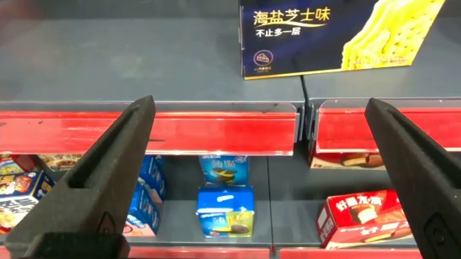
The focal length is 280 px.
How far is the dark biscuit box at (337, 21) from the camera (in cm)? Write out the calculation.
Physical size ≈ 15.9 cm
Endpoints: (241, 21), (433, 21)
Apparent size = 433 - 241 = 192 px
Depth = focal length × physical size / apparent size = 280 × 15.9 / 192 = 23.2 cm
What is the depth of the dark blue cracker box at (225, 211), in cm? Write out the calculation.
Physical size ≈ 9.5 cm
Endpoints: (196, 211), (253, 211)
Apparent size = 253 - 196 = 57 px
Depth = focal length × physical size / apparent size = 280 × 9.5 / 57 = 46.7 cm
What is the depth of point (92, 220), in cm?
7.1
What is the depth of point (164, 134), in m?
0.24
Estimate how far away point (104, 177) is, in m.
0.08
